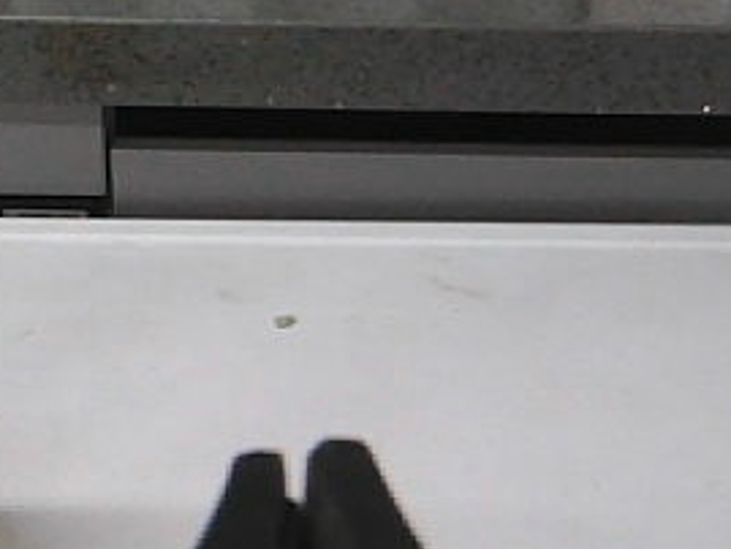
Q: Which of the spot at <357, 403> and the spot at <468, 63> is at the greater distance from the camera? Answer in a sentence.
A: The spot at <468, 63> is the farther one.
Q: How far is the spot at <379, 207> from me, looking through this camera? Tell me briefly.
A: Depth: 624 mm.
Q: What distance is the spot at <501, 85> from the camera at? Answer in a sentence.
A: I'd estimate 582 mm.
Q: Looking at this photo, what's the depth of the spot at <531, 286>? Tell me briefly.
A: About 565 mm from the camera.
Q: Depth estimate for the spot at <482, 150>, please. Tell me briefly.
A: Close to 613 mm.
